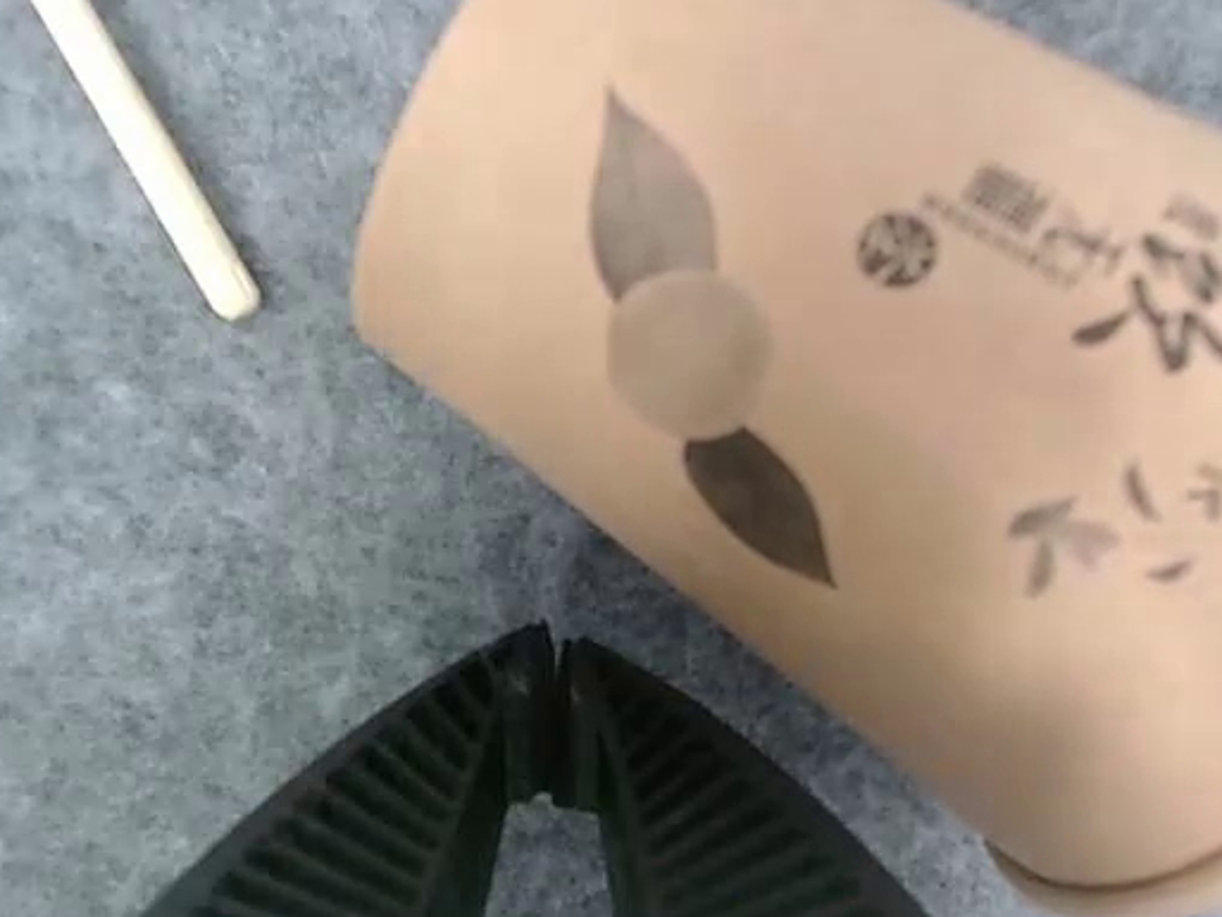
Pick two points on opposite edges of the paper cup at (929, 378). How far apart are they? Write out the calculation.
Physical size ≈ 5.7 cm
Edge pixels: (787, 675), (1080, 65)
Size in pixels = √((1080 − 787)² + (675 − 65)²) = 677 px
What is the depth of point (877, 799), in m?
0.141
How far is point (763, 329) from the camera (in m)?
0.081
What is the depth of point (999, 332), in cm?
7.8
